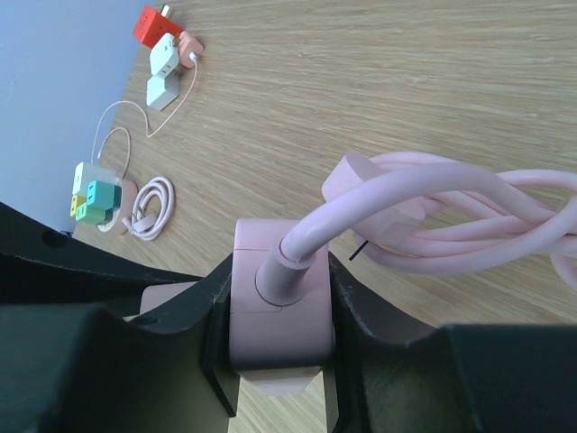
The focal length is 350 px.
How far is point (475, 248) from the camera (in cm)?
12.9
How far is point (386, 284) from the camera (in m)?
0.295
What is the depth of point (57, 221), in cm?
81.7
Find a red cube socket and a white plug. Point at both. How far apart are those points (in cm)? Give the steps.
Red cube socket: pixel (153, 26), depth: about 59.3 cm
White plug: pixel (165, 51), depth: about 56.3 cm
Offset across the image: about 6.5 cm
Depth offset = 59.3 - 56.3 = 3.0 cm
Total distance = sqrt(offset across the image^2 + depth offset^2) = sqrt(6.5^2 + 3.0^2) = 7.2 cm
